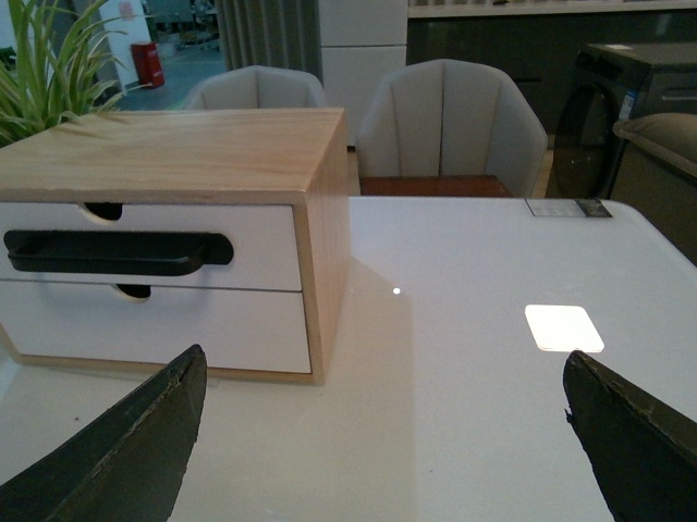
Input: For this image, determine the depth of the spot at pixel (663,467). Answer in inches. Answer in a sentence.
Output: Measured from the camera, the spot at pixel (663,467) is 2.8 in away.
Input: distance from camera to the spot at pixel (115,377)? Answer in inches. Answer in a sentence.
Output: The spot at pixel (115,377) lies at roughly 18.3 in from the camera.
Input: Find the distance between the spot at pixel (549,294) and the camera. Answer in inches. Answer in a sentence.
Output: Along the camera's viewing axis, the spot at pixel (549,294) is 23.3 in out.
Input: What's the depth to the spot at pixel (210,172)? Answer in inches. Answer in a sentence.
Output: The scene depth at the spot at pixel (210,172) is 14.5 in.
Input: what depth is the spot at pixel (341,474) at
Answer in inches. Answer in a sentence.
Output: By my estimate, the spot at pixel (341,474) is 14.7 in from the camera.
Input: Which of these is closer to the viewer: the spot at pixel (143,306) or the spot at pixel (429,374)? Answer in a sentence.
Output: When the spot at pixel (143,306) and the spot at pixel (429,374) are compared by distance to the camera, the closer is the spot at pixel (143,306).
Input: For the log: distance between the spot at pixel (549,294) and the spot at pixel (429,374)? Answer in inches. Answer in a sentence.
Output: In the real scene, the spot at pixel (549,294) and the spot at pixel (429,374) are separated by 9.4 in, point to point.
